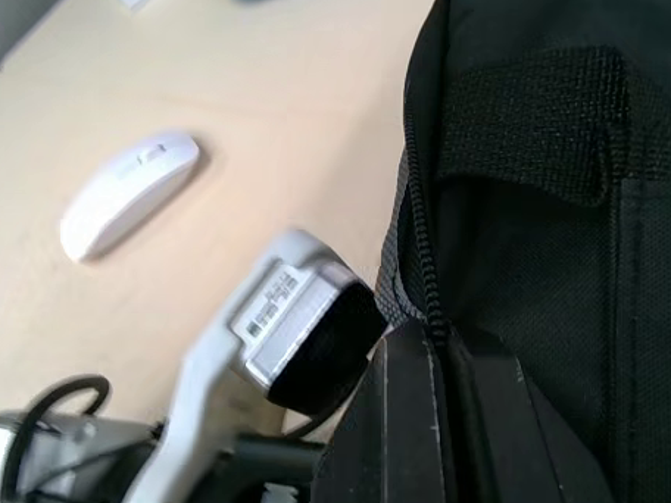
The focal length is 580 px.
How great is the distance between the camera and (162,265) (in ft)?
1.160

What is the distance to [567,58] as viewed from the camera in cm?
12.0

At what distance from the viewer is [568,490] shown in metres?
0.059

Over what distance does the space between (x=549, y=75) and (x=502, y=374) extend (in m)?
0.073

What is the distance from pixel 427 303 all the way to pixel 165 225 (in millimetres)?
307

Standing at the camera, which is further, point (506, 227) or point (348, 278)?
point (348, 278)

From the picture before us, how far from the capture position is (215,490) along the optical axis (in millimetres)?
142

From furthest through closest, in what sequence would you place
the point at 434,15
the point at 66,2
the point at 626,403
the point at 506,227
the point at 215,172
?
the point at 66,2 → the point at 215,172 → the point at 434,15 → the point at 506,227 → the point at 626,403

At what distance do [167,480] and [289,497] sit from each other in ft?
0.107

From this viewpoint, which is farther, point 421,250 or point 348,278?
point 348,278

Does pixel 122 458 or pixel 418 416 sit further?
pixel 122 458

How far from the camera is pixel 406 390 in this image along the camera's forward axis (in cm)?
7.2

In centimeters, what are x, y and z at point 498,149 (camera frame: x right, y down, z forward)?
(3.3, -2.0, 11.5)

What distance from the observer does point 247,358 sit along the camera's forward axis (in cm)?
15.5

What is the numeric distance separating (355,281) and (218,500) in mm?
64

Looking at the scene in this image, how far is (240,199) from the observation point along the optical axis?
0.360 meters

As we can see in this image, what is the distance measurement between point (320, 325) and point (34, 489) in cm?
9.3

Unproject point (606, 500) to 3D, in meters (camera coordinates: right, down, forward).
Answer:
(0.029, 0.027, 0.059)

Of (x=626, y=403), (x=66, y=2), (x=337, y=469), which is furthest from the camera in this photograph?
(x=66, y=2)

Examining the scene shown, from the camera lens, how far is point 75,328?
1.160 feet

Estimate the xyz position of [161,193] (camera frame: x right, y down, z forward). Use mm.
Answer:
(-114, -38, 394)

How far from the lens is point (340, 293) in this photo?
15.2 cm
